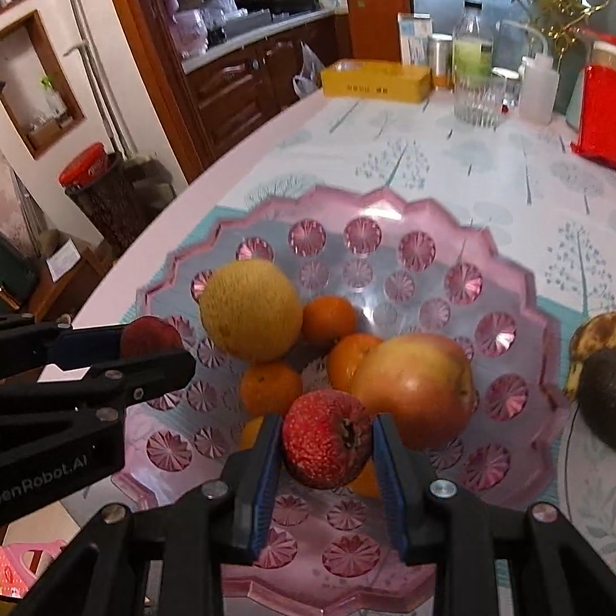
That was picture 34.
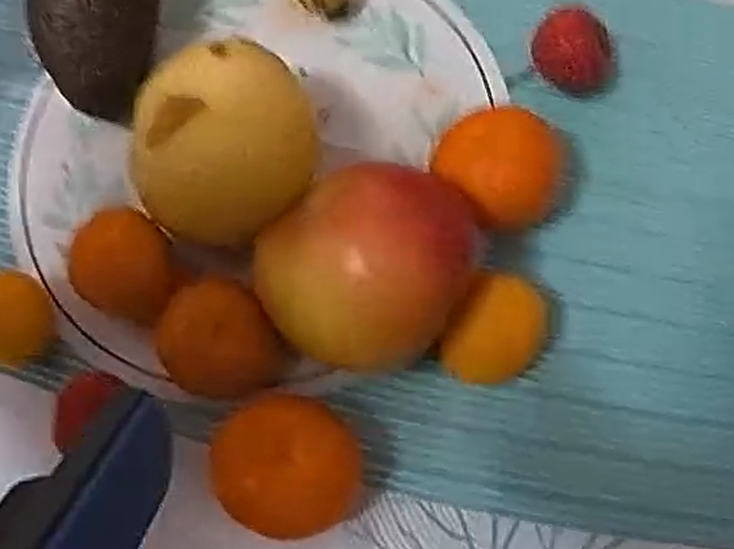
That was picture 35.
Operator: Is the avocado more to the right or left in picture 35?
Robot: left
